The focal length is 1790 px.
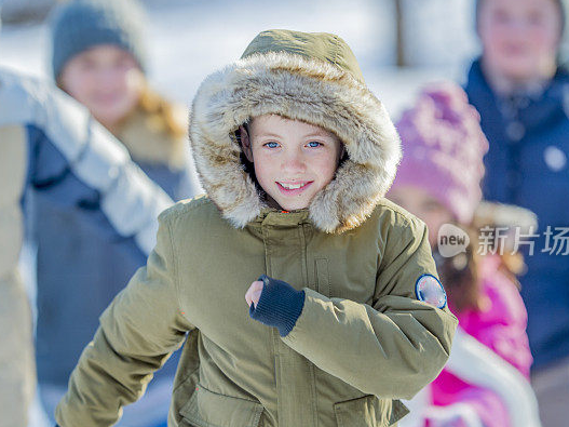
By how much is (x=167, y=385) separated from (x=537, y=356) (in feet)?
4.03

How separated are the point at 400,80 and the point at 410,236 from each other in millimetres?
16298

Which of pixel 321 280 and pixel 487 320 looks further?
pixel 487 320

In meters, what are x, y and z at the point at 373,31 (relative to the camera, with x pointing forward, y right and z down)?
(24.79, 1.22, -2.50)

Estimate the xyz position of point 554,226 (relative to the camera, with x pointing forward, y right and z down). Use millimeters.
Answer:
(5567, 835, 40)

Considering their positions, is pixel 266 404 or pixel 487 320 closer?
pixel 266 404

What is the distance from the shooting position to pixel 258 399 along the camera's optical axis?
3.36 m

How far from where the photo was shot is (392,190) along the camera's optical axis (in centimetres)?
495

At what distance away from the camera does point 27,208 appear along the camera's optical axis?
16.0 ft

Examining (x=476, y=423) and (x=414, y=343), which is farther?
(x=476, y=423)

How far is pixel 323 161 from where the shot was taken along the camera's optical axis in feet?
11.0

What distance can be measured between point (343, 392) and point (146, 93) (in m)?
3.12

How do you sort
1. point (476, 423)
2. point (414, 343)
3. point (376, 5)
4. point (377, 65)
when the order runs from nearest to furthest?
point (414, 343) < point (476, 423) < point (377, 65) < point (376, 5)

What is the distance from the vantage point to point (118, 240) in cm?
507

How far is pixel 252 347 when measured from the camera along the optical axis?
3355mm

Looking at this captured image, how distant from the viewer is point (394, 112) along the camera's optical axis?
12728mm

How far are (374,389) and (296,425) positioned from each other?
0.25 metres

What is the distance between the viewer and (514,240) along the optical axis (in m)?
5.32

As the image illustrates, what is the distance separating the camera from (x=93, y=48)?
6.12 metres

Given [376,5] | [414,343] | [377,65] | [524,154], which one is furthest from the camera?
[376,5]

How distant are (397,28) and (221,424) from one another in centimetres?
1858

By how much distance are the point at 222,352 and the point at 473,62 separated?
9.22 ft

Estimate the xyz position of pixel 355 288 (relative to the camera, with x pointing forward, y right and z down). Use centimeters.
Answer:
(334, 13, 14)
